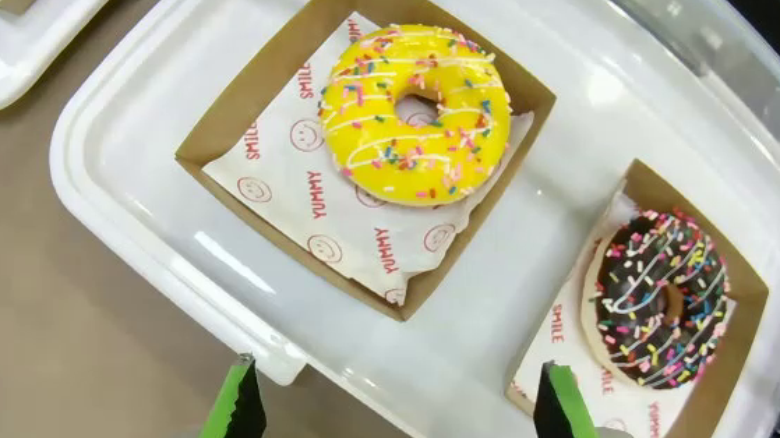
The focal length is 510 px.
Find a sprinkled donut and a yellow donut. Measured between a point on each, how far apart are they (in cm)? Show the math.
Sprinkled donut: pixel (655, 295), depth ≈ 22.4 cm
Yellow donut: pixel (431, 165), depth ≈ 22.5 cm
Gap in the image plane ≈ 12.8 cm
Depth gap = 22.5 - 22.4 = 0.1 cm
Total distance = √(gap in the image plane² + depth gap²) = √(12.8² + 0.1²) = 12.8 cm
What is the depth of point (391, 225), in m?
0.254
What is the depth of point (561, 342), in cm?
25.5
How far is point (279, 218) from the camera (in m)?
0.247
